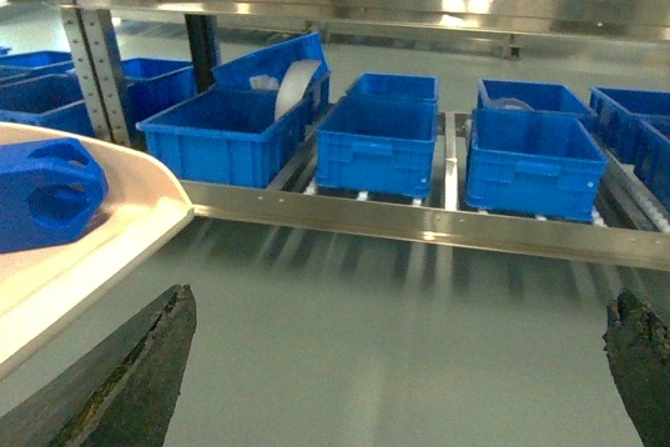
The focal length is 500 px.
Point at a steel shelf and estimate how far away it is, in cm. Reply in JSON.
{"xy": [443, 225], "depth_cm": 125.9}
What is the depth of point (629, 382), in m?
0.093
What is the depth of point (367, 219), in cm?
128.5
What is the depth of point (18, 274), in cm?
25.6
